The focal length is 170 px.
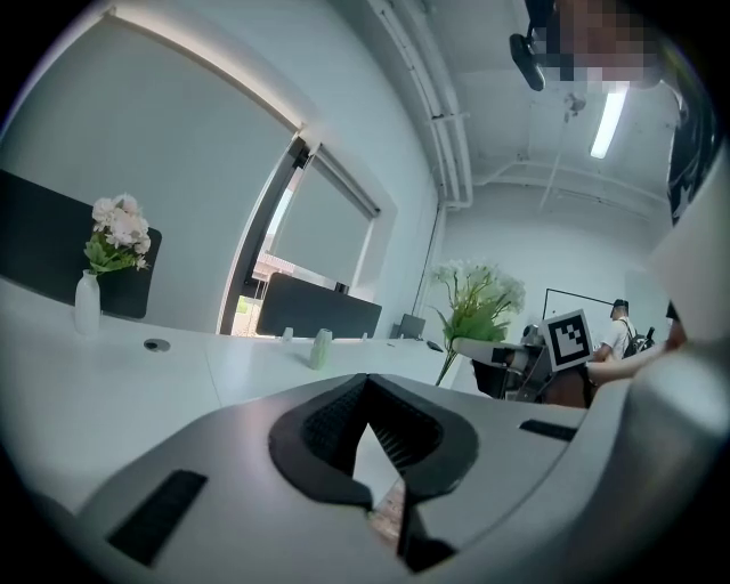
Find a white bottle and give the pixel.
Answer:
(87, 303)

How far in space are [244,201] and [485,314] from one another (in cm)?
83.5

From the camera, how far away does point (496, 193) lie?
2045 mm

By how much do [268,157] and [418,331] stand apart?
2.03 m

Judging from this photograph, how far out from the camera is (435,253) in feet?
7.04

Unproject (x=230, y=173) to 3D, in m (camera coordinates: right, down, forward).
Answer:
(-0.513, -0.450, 0.484)

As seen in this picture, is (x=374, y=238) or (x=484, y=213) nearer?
(x=374, y=238)

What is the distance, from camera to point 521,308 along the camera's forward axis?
19.6cm

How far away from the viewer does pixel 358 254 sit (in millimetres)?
1296

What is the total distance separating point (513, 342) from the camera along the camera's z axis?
170.1cm

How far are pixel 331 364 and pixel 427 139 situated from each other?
2259mm

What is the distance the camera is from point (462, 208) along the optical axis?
2266 millimetres

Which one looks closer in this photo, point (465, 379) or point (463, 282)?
point (463, 282)

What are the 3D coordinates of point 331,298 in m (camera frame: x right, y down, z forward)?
(-0.155, 0.034, 0.786)

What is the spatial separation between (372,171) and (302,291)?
84.1 centimetres

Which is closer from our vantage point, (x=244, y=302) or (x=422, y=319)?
(x=244, y=302)

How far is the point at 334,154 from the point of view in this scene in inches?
32.92

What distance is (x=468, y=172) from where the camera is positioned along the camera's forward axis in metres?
1.58
